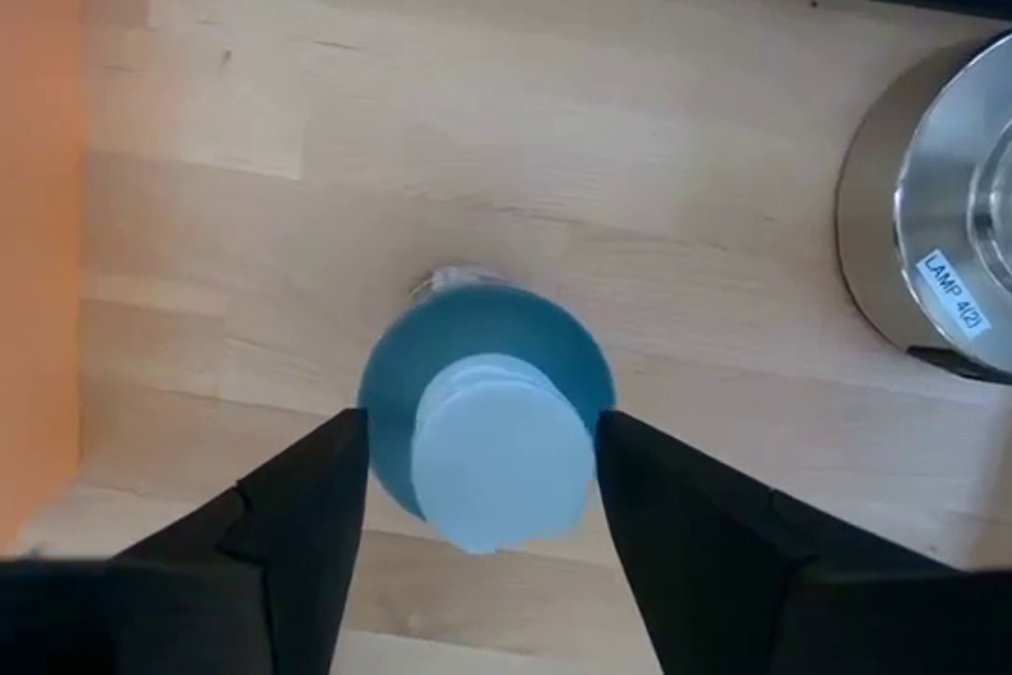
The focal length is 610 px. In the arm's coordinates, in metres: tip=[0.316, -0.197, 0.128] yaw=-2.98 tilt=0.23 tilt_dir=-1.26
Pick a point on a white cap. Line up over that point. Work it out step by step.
White cap: at (503, 462)
Going straight down, the gripper lands at: (490, 436)
Error right in the image: about 0.000 m
Error up in the image: about 0.003 m
Image right, in the arm's axes = (cos(yaw), sin(yaw)) = (cos(-2.98), sin(-2.98)) = (-0.987, -0.161)
Image up, in the arm's axes = (-sin(yaw), cos(yaw)) = (0.161, -0.987)
Move = error right * image right + error up * image up = 0.000 * (-0.987, -0.161) + 0.003 * (0.161, -0.987) = (0.000, -0.003) m
Goal = tip + move = (0.316, -0.197) + (0.000, -0.003) = (0.316, -0.200) m
Distance to move = sqrt(0.000^2 + (-0.003)^2) = 0.003 m
Lined up to begin with (within 0.02 m)? 0.003 < 0.02, so yes
